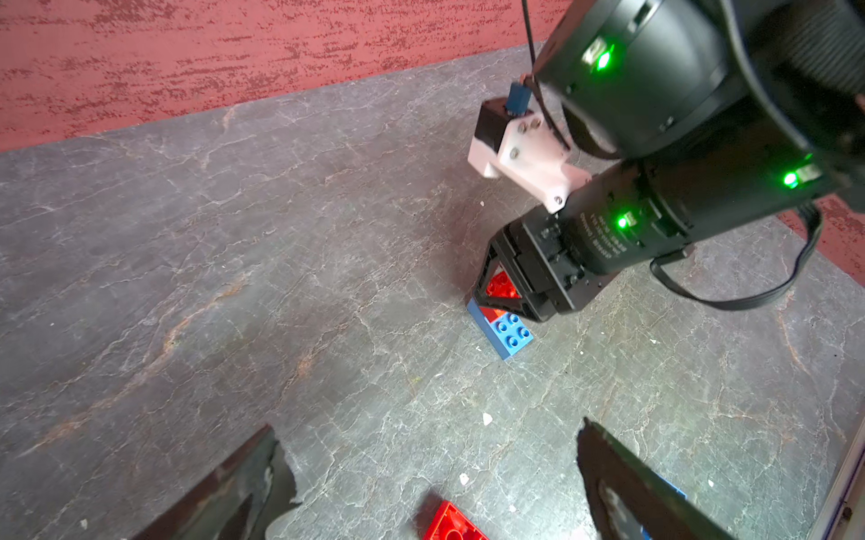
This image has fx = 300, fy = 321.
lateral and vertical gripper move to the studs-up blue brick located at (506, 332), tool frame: 7 cm to the right; 10 cm down
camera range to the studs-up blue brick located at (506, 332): 29 cm
